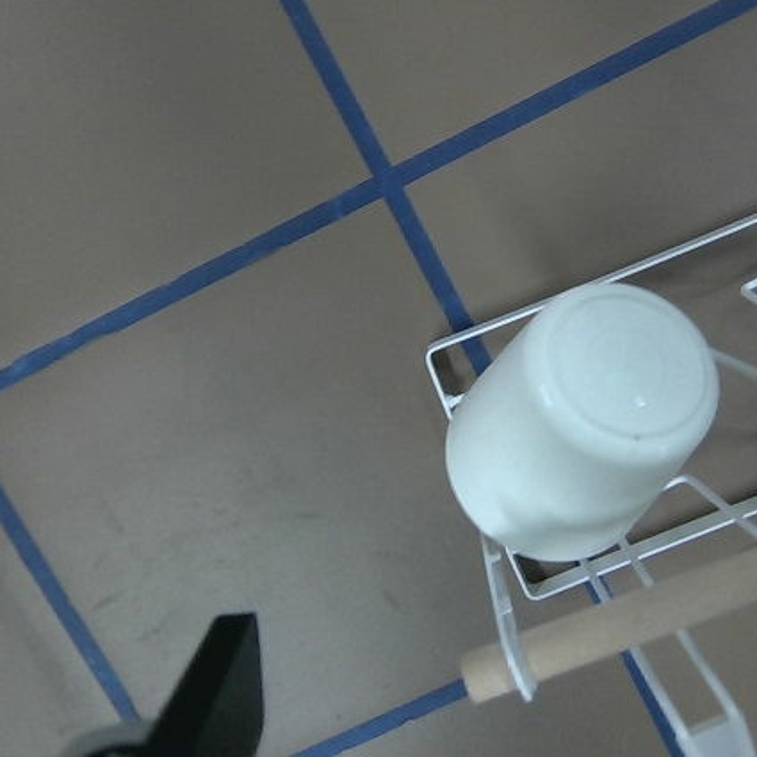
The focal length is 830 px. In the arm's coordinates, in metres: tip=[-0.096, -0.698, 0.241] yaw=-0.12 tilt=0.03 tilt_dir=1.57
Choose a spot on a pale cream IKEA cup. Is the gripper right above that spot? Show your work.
Pale cream IKEA cup: at (594, 405)
Where the gripper would land: (485, 487)
Error right in the picture ≈ 0.029 m
Error up in the picture ≈ 0.031 m
Picture right, in the arm's axes = (cos(yaw), sin(yaw)) = (cos(-0.12), sin(-0.12)) = (0.993, -0.120)
Picture up, in the arm's axes = (-sin(yaw), cos(yaw)) = (0.120, 0.993)
Move = error right * picture right + error up * picture up = 0.029 * (0.993, -0.120) + 0.031 * (0.120, 0.993) = (0.033, 0.027) m
Target = tip + move = (-0.096, -0.698) + (0.033, 0.027) = (-0.063, -0.671) m
Length of the move = sqrt(0.033^2 + 0.027^2) = 0.043 m
Lined up (within 0.02 m)? 0.043 >= 0.02, so no
